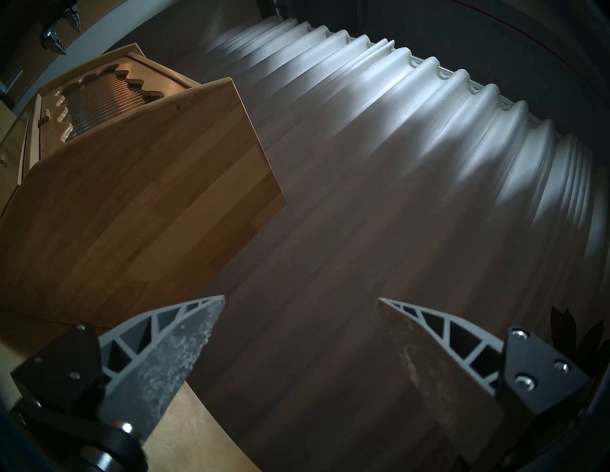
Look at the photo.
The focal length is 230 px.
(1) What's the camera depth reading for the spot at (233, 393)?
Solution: ~841mm
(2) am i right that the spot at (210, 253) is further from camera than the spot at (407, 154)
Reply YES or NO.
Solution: NO
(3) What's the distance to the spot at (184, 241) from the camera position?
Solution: ~361mm
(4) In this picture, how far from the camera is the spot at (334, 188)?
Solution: ~1142mm
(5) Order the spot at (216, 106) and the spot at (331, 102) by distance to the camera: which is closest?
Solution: the spot at (216, 106)
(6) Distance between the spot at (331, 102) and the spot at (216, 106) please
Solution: ~1350mm
